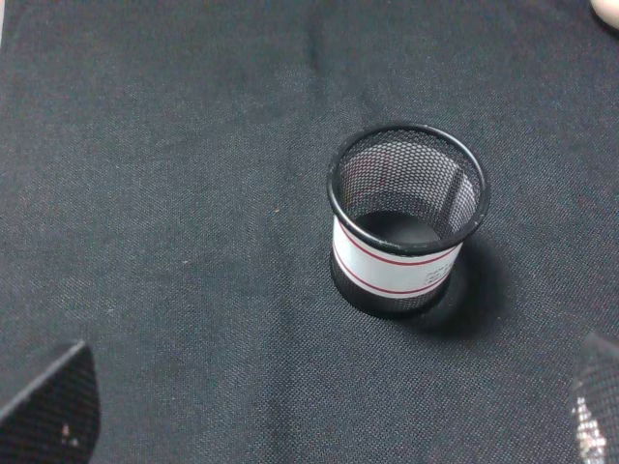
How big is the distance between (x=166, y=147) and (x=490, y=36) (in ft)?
0.970

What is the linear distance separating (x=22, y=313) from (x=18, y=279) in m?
0.026

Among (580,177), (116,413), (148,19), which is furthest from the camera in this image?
(148,19)

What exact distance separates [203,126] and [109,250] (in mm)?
126

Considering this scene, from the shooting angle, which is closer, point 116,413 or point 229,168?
point 116,413

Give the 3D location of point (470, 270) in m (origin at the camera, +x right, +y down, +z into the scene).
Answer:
(0.109, 0.028, 0.398)

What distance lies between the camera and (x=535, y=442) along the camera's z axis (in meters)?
0.340

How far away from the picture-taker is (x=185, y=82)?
49.1cm

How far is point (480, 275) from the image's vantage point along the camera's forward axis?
0.396 m

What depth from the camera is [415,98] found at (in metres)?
0.482

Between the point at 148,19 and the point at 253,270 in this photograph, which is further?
the point at 148,19

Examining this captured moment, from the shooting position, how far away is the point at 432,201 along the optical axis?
385 mm

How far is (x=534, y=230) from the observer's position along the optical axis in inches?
16.31

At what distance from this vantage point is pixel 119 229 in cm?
41.5

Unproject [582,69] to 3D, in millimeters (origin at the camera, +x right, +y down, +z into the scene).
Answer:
(230, -134, 498)

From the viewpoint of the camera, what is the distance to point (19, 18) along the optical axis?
533mm

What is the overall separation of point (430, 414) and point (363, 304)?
76mm

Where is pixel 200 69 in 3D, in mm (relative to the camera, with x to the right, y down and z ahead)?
(-91, -135, 500)

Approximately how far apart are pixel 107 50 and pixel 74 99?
5.9 centimetres

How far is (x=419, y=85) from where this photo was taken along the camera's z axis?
48.9 cm

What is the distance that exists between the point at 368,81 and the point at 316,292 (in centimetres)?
20.0

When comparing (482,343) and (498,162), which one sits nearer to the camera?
(482,343)

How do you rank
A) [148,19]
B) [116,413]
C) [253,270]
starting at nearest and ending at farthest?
[116,413] → [253,270] → [148,19]
